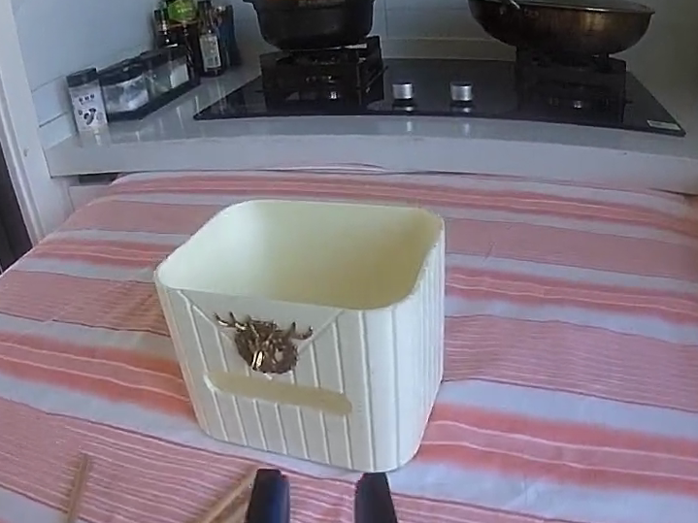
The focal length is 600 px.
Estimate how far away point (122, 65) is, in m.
0.937
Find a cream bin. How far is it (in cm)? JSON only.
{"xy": [320, 338], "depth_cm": 31.8}
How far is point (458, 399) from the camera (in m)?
0.413
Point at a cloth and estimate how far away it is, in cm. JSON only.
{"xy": [621, 435], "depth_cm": 36.6}
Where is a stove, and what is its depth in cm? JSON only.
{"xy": [437, 100], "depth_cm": 84.4}
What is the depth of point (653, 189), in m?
0.665
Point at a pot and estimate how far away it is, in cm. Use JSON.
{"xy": [315, 13], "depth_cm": 89.6}
